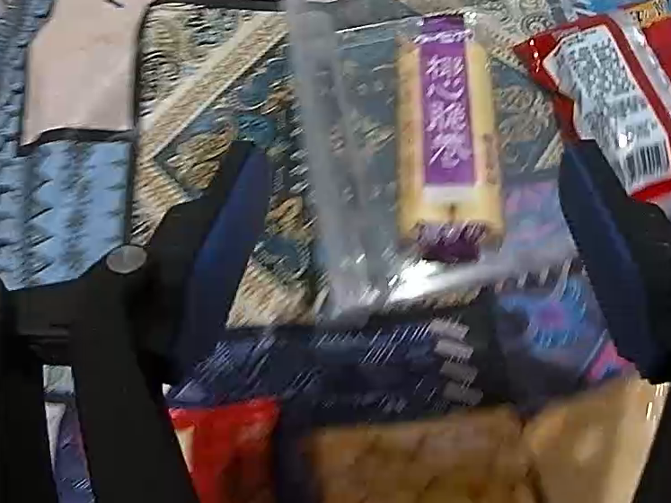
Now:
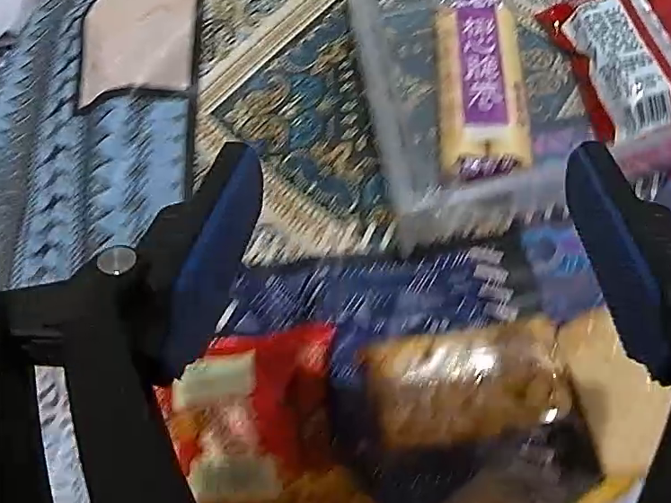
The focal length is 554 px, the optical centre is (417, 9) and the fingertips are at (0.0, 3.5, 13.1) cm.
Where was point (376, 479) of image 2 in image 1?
out of view
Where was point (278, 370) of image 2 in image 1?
[219, 447]
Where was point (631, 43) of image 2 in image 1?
[621, 84]
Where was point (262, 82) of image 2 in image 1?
[209, 123]
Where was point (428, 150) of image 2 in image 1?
[388, 206]
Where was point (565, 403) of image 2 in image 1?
out of view
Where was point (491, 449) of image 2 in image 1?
out of view
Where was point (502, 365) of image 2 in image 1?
[460, 458]
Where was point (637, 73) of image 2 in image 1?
[628, 120]
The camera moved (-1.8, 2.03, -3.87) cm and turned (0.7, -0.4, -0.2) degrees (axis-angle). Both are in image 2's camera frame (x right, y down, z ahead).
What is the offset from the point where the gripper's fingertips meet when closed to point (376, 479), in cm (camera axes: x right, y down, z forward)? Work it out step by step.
In image 1: out of view, so can't triangulate
Depth ≈ 16.0 cm
Right of the camera ≈ -1.6 cm
Down from the camera ≈ 18.7 cm
Offset = (right, down, depth) − fingertips = (-1.6, 18.7, 16.0) − (0.0, 3.5, 13.1) = (-1.6, 15.2, 2.9) cm
Between the fingers? no
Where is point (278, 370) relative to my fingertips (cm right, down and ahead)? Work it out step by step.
In image 1: (219, 447)
Lens distortion: too large to triangulate
Depth ≈ 17.9 cm
Right of the camera ≈ -5.5 cm
Down from the camera ≈ 14.2 cm
Offset = (right, down, depth) − fingertips = (-5.5, 14.2, 17.9) − (0.0, 3.5, 13.1) = (-5.5, 10.7, 4.8) cm
Between the fingers? no
